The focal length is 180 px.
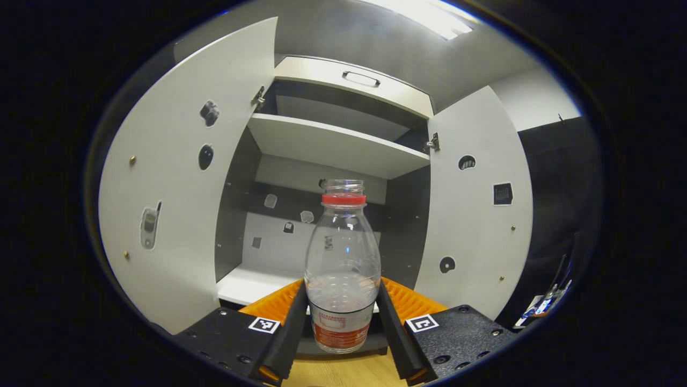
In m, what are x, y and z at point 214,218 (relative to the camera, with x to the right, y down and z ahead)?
(-0.230, 0.045, 0.246)

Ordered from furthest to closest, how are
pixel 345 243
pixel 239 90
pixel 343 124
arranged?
pixel 343 124 → pixel 239 90 → pixel 345 243

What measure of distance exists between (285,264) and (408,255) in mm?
409

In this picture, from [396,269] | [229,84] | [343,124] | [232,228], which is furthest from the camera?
[343,124]

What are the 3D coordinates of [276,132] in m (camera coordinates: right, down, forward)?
(-0.171, -0.189, 0.396)

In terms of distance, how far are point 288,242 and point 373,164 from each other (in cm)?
40.7

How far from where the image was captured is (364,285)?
3.88 inches

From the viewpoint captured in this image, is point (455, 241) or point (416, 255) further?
point (416, 255)

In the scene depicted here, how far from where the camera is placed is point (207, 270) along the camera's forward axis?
0.689 feet

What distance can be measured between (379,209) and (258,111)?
0.548 metres

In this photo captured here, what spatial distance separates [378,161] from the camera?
1.647 feet

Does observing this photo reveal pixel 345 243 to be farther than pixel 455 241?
No

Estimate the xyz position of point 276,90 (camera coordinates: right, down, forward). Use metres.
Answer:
(-0.197, -0.362, 0.395)

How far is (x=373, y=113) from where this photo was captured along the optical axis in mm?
479

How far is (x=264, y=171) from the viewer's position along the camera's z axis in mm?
554

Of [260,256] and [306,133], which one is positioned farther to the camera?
[260,256]

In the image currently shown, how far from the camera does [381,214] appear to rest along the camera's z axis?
2.096 ft

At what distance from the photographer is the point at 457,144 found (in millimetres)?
320

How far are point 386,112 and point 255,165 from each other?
45.8cm

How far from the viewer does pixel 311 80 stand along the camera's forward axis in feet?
1.174

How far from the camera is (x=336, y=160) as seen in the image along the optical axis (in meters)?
0.553

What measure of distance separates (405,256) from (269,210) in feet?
1.510

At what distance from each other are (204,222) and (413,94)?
65.9cm
